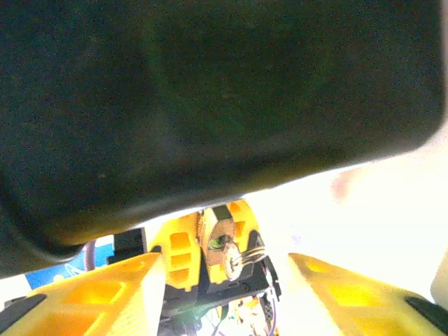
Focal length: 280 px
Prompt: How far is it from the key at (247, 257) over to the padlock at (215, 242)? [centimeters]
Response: They're about 2.9 centimeters apart.

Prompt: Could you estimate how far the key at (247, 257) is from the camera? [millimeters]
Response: Somewhere near 153 millimeters.

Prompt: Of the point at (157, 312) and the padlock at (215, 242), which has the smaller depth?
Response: The point at (157, 312).

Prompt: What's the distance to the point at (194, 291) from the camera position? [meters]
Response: Close to 0.155 meters.

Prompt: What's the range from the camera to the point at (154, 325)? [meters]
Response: Roughly 0.083 meters from the viewpoint.

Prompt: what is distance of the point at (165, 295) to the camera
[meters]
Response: 0.147 meters from the camera.

